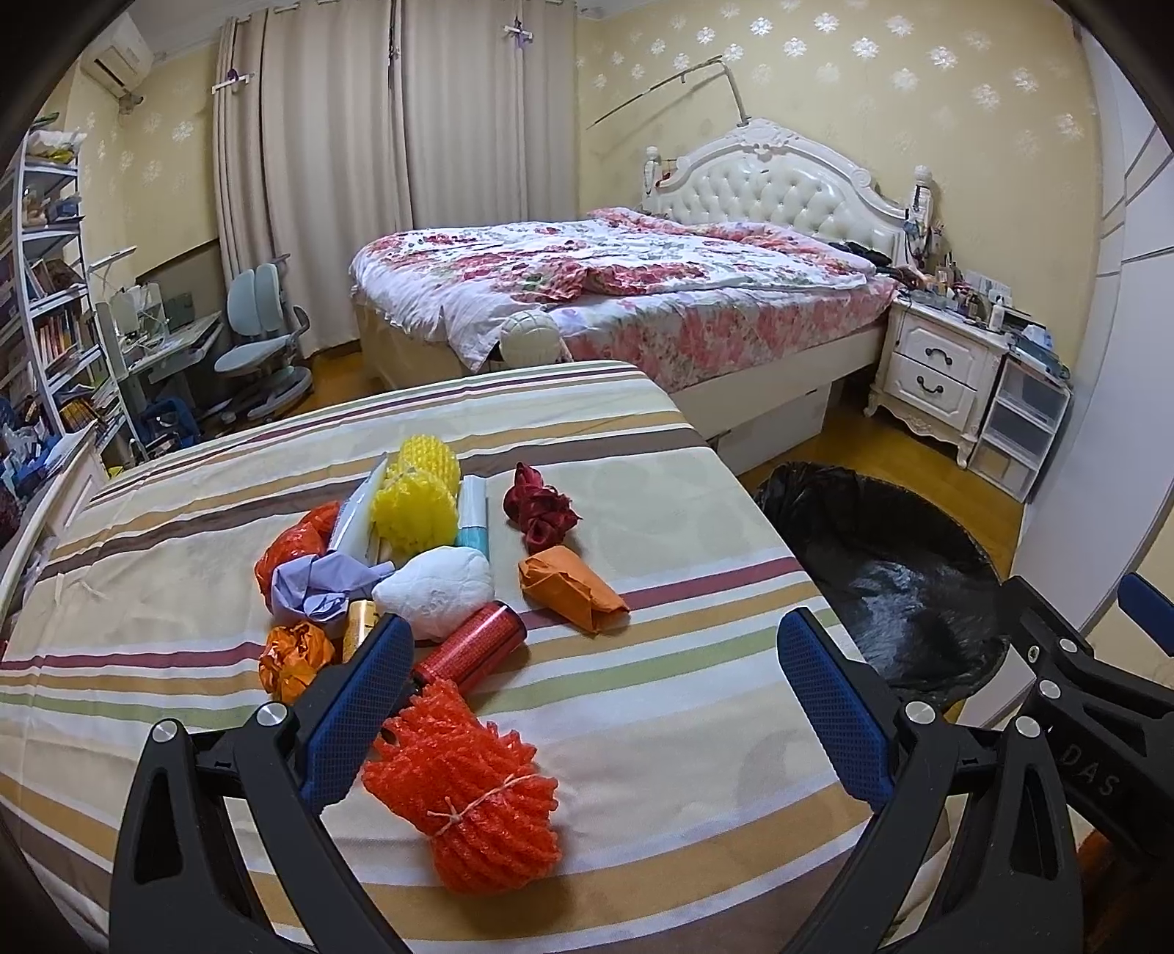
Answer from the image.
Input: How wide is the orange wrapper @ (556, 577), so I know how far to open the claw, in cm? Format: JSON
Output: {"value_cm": 2.7}
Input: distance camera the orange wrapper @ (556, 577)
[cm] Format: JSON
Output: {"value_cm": 20.9}
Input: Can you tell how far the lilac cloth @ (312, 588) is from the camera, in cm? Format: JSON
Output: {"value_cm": 18.6}
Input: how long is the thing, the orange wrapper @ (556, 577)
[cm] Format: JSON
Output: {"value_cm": 4.8}
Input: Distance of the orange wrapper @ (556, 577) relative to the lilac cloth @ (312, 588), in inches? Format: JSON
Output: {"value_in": 4.8}
